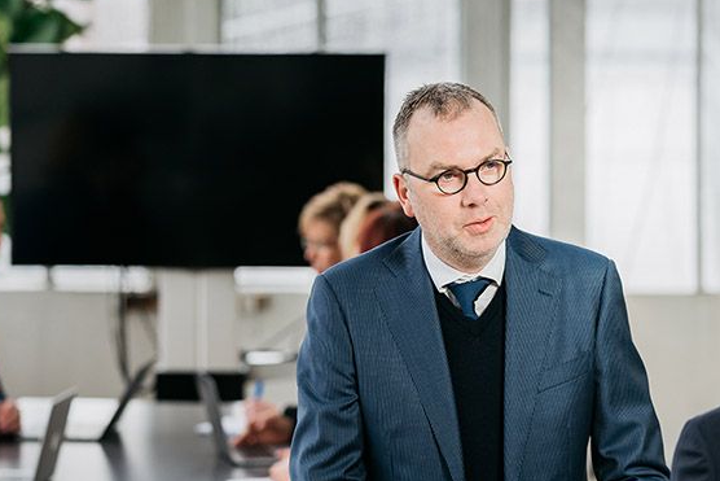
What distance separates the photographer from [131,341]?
694 cm

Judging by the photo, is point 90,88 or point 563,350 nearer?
point 563,350

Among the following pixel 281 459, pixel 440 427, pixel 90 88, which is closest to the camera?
pixel 440 427

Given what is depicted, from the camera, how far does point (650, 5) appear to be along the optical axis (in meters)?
7.04

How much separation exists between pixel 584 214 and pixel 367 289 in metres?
4.48

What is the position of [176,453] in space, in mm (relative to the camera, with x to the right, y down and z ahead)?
(-516, 599, 4794)

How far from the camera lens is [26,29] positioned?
6.19 m

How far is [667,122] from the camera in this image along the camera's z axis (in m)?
7.08

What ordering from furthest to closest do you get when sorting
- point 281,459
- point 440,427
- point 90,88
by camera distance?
point 90,88, point 281,459, point 440,427

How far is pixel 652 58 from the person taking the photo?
7.04m

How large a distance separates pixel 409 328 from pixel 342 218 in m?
2.60

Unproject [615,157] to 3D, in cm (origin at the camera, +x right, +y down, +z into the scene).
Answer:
(105, -34, 708)

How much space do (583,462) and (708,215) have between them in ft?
15.3

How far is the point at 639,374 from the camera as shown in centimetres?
259

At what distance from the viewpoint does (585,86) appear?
7.00 m

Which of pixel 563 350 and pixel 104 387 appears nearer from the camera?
pixel 563 350

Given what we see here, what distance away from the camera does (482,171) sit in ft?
8.05

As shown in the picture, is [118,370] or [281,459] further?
[118,370]

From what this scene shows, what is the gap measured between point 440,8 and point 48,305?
201 centimetres

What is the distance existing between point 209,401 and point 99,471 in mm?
396

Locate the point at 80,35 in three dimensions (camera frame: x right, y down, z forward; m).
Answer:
(-1.09, -0.80, 6.64)

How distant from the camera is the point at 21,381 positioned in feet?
22.7

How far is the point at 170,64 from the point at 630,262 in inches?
84.4
